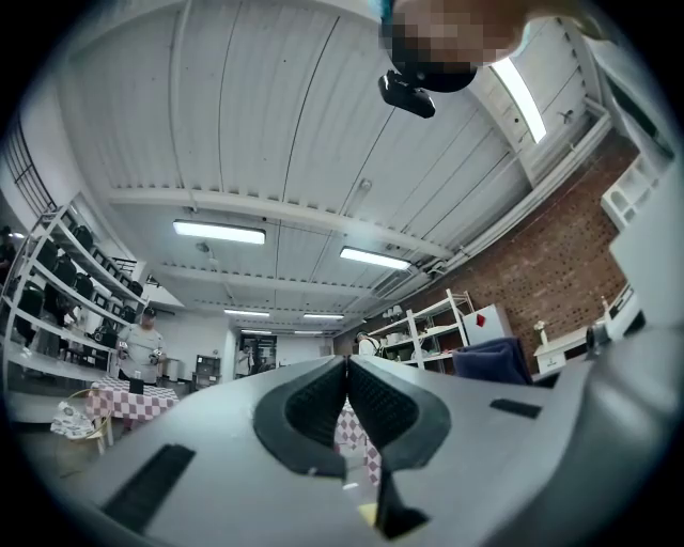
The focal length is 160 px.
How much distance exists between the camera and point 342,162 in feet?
4.76

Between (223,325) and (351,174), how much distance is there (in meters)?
5.53

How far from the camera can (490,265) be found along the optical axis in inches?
89.01

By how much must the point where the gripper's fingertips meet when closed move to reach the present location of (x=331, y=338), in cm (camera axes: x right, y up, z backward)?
(-46.6, -239.1, -582.3)

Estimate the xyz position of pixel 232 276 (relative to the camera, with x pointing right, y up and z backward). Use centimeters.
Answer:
(-231.2, -3.5, -297.1)

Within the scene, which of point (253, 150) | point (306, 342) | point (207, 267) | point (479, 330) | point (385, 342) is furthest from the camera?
point (306, 342)

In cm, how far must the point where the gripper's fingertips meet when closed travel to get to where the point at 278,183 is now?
193.9

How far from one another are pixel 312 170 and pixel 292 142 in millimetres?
348

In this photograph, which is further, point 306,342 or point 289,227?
point 306,342

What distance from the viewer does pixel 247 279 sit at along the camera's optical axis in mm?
3083

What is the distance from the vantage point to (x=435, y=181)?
165.5cm

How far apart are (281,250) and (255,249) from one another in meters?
0.43

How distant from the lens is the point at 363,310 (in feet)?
17.72

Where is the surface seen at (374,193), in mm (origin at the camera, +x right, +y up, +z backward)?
(371, 974, -1812)

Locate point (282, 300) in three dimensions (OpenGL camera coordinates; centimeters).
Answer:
(-171.4, -73.9, -433.9)

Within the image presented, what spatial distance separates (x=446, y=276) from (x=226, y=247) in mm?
4191

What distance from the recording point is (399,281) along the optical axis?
3.36 m

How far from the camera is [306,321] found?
5156 millimetres

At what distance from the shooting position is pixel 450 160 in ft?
4.63

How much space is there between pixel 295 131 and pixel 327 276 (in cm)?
266.8

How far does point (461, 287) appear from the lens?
2.72m

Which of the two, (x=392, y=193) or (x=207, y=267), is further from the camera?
(x=207, y=267)

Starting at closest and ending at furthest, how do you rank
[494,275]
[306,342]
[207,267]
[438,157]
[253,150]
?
[253,150] < [438,157] < [494,275] < [207,267] < [306,342]

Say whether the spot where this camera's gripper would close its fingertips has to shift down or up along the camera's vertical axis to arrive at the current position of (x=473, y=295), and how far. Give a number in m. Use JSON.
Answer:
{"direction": "down", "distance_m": 0.328}

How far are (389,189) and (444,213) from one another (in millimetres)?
1023

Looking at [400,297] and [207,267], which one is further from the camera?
[400,297]

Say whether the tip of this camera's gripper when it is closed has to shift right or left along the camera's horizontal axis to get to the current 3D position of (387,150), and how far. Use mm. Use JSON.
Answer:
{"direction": "right", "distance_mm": 427}
